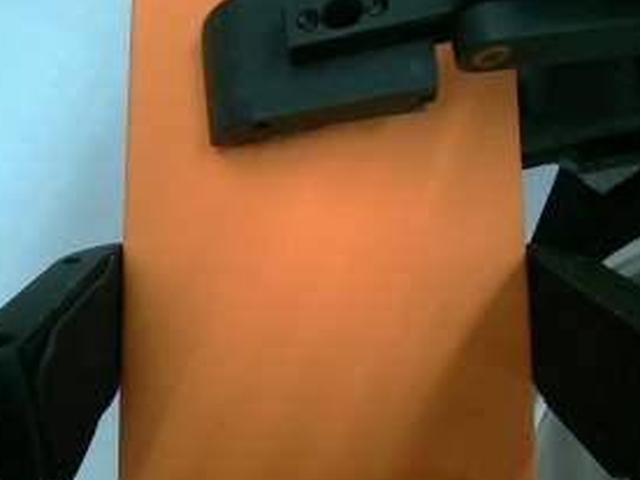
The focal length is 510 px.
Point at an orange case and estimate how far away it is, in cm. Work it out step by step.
Location: (328, 383)
Edges: (128, 273), (522, 273)
Apparent size = 522 − 128 = 394 px
Physical size ≈ 6.8 cm
Distance = focal length × physical size / apparent size = 510 × 6.8 / 394 = 8.8 cm
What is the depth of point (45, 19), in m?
0.227
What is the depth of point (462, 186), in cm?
8.6
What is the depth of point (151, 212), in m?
0.086
